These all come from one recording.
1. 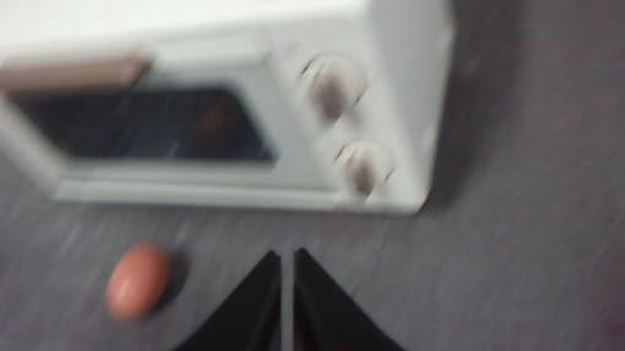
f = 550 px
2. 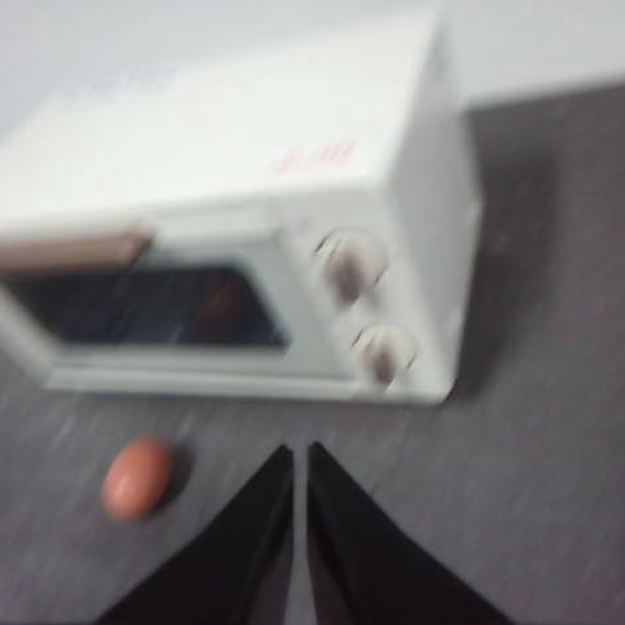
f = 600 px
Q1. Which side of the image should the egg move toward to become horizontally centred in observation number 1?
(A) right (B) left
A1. A

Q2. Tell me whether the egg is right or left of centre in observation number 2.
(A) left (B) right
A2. A

